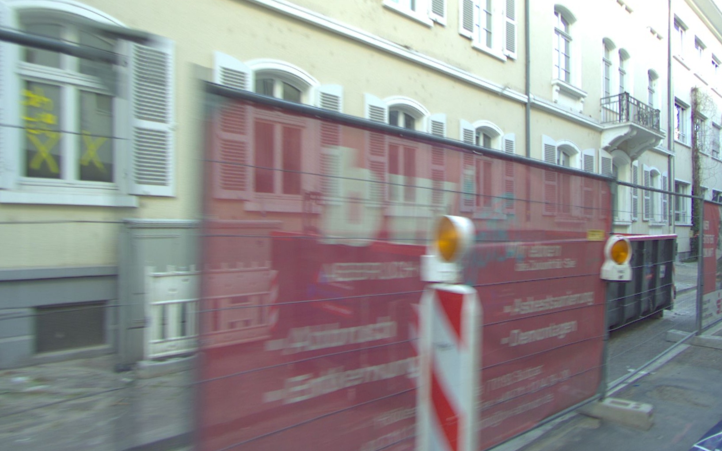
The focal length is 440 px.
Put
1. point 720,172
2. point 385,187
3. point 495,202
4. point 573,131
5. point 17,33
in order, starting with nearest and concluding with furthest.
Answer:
point 17,33 → point 385,187 → point 495,202 → point 573,131 → point 720,172

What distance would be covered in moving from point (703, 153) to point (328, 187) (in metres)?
27.9

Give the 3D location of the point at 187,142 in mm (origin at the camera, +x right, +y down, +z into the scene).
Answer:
(-2374, -1093, 5960)

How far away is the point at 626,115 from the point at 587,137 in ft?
14.0

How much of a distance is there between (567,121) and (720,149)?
69.6 feet

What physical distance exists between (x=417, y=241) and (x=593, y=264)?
213 cm

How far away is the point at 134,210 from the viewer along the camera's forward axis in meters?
1.41

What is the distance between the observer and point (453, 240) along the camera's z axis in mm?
2408

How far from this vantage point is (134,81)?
1356mm

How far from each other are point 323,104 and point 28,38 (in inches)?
35.1

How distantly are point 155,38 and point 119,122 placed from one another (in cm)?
500

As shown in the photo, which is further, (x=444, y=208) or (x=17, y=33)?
(x=444, y=208)

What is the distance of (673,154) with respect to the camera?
19.9 meters

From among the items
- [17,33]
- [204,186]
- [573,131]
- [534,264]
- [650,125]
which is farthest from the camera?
[650,125]

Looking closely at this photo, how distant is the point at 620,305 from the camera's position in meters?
6.26

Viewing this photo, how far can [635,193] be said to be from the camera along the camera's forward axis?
1658 centimetres

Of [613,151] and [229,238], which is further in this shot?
[613,151]

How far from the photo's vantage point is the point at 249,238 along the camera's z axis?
1.59 meters

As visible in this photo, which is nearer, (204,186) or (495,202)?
(204,186)

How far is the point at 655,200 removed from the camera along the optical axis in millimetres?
19235

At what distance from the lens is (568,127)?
13193mm

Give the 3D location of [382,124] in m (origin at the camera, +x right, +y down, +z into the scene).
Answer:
(0.09, -0.41, 1.86)

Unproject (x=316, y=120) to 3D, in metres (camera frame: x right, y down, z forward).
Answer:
(-0.17, -0.38, 1.66)
